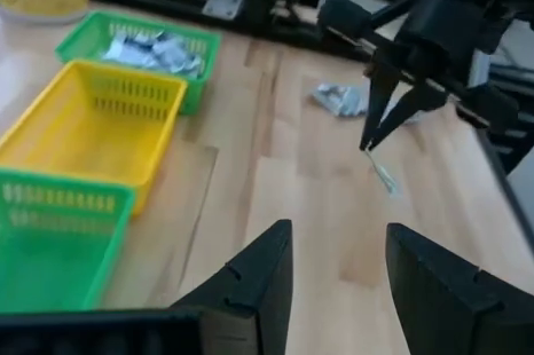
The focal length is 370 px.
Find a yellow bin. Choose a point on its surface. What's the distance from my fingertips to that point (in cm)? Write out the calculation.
Where the fingertips would meet: at (344, 237), depth ≈ 11.0 cm
Yellow bin: at (92, 131), depth ≈ 38.1 cm
Forward = object depth - fingertip depth = 38.1 - 11.0 = 27.1 cm
Right of the fingertips ≈ -23.6 cm
Down from the fingertips ≈ -6.2 cm
Straight-line distance = √(forward² + right² + down²) = √(27.1² + (-23.6)² + (-6.2)²) = 36.5 cm
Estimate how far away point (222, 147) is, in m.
0.416
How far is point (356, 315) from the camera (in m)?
0.313
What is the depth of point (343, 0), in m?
0.308
